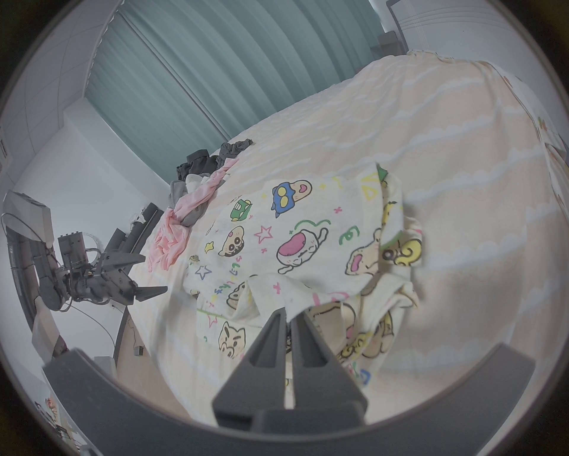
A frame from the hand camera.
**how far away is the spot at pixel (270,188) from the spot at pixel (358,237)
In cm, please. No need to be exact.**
12

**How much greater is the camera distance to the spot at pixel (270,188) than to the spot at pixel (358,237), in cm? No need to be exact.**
8

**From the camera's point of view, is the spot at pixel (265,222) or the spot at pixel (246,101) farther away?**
spot at pixel (246,101)

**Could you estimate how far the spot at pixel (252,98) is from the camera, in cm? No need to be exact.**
111

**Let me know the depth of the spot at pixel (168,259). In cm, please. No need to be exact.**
37

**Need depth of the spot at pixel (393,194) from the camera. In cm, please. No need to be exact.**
9

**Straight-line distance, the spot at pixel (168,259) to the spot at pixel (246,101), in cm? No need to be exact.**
146

